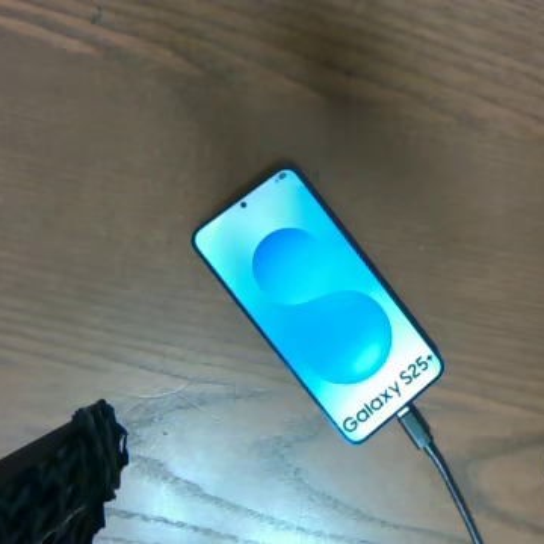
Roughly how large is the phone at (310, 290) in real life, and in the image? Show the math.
True span: about 15.5 cm
Edges: (238, 198), (401, 407)
Span in the image = sqrt((401 - 238)^2 + (407 - 198)^2) = 265 px
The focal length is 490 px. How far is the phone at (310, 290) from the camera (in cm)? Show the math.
Depth = focal length * true span / span in the image = 490 * 15.5 / 265 = 28.7 cm
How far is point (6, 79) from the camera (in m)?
0.274
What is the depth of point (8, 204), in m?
0.271
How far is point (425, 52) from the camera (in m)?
0.316
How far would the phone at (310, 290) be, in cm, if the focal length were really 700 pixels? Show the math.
Depth = focal length * true span / span in the image = 700 * 15.5 / 265 = 40.9 cm
